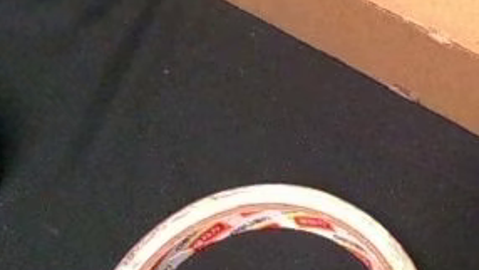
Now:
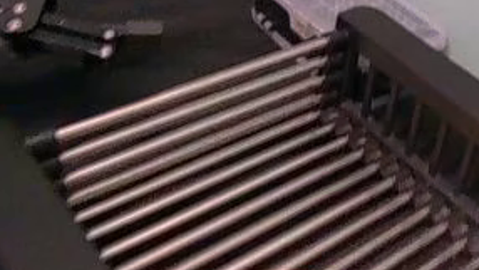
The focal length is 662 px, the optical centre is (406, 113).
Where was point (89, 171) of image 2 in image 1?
out of view
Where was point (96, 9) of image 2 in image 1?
out of view
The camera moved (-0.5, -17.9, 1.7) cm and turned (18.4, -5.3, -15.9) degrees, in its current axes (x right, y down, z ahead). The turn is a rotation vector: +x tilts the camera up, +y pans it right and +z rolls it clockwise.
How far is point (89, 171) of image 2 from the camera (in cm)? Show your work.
In image 1: out of view, so can't triangulate
Estimated depth ≈ 35.8 cm
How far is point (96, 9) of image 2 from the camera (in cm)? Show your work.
In image 1: out of view, so can't triangulate
Estimated depth ≈ 56.1 cm
